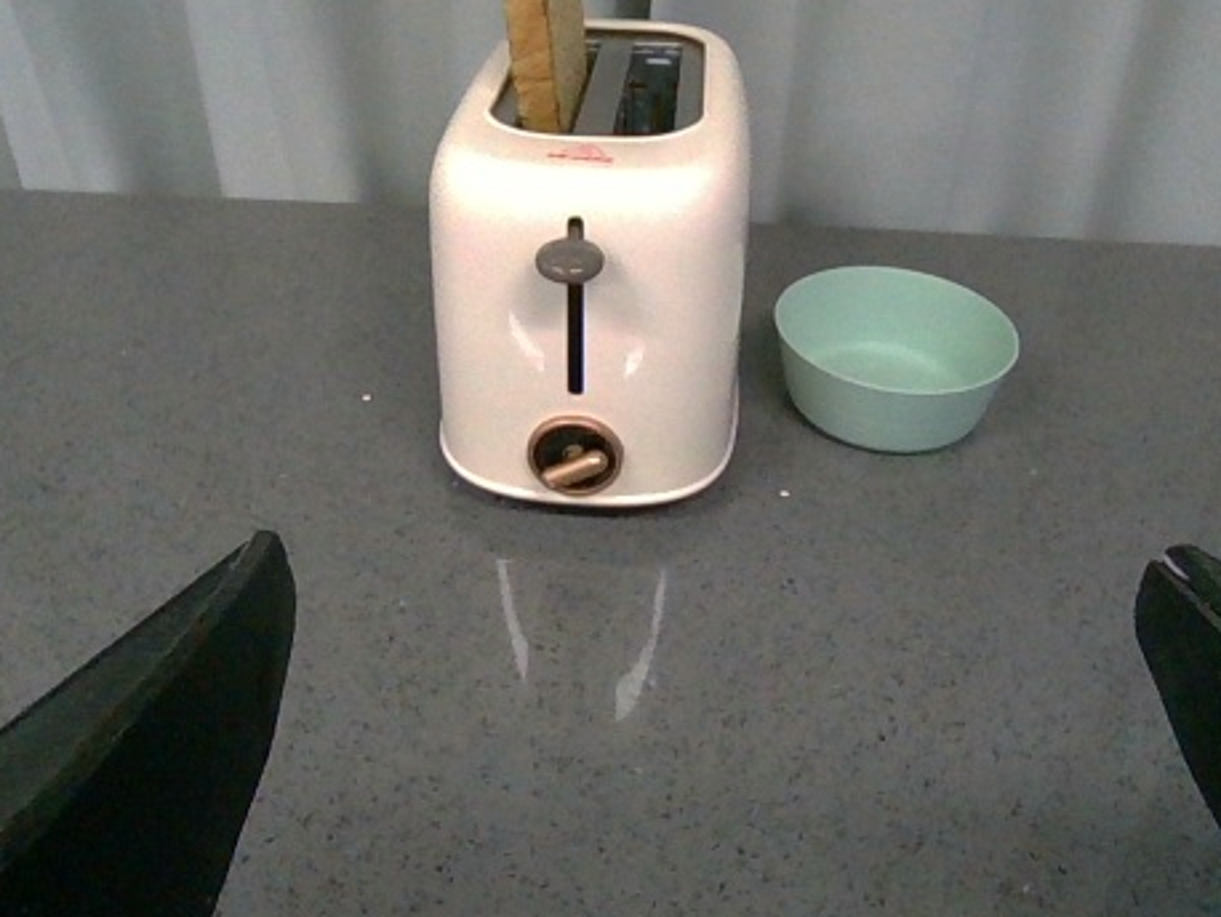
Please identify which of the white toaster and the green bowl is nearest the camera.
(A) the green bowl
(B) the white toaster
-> (B) the white toaster
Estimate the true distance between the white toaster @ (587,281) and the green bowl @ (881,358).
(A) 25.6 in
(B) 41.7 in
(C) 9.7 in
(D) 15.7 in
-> (C) 9.7 in
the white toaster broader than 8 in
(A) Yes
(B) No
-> (B) No
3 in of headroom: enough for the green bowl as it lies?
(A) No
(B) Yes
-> (B) Yes
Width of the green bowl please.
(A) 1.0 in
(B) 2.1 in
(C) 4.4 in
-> (C) 4.4 in
